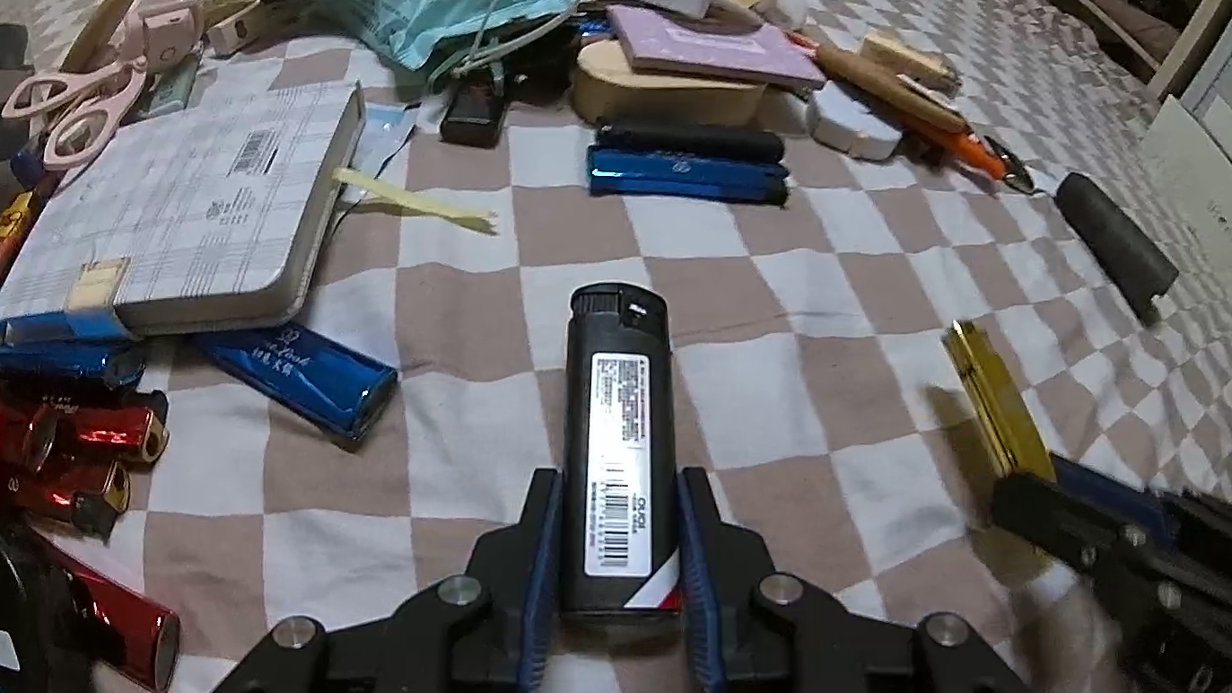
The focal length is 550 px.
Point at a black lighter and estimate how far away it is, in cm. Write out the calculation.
Position in the image: (618, 441)
Edge pixels: (563, 452), (676, 452)
Apparent size = 676 − 563 = 113 px
Actual size ≈ 2.4 cm
Depth = focal length × actual size / apparent size = 550 × 2.4 / 113 = 11.7 cm
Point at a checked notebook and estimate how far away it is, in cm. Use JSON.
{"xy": [181, 216], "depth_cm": 13.0}
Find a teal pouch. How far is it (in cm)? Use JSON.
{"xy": [450, 1], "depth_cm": 20.0}
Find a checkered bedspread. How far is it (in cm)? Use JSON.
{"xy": [800, 288], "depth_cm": 18.4}
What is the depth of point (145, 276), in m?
0.117
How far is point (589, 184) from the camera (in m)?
0.195
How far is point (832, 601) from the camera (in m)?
0.073
